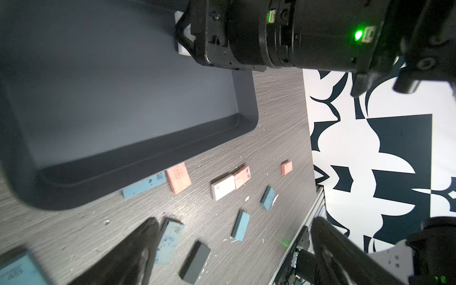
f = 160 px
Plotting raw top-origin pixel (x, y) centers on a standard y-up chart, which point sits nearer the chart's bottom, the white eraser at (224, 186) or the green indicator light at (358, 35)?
The green indicator light.
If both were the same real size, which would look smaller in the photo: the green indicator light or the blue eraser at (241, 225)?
The blue eraser.
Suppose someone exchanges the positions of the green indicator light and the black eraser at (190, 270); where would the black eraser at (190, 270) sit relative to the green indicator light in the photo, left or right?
Right.
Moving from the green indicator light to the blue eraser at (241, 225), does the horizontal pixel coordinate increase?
No.
